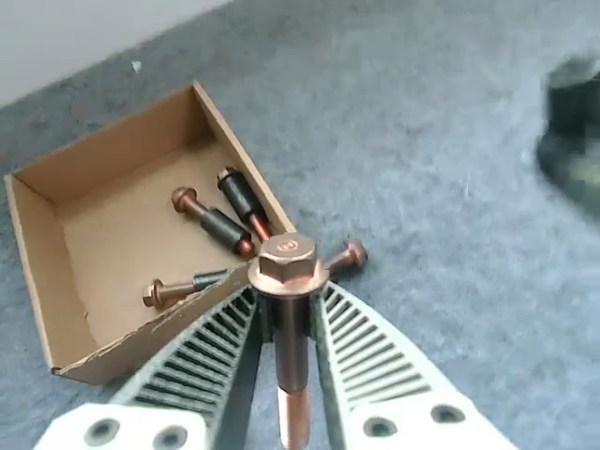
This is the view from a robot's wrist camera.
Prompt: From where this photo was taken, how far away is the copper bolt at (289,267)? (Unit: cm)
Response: roughly 11.4 cm

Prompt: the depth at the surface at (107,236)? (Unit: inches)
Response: roughly 12.6 in

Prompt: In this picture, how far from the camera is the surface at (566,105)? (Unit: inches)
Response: roughly 5.5 in

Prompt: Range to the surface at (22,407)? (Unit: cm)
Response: roughly 26.9 cm

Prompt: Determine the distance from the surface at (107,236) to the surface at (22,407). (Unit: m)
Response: roughly 0.123 m

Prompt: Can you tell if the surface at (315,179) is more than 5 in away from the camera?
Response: yes

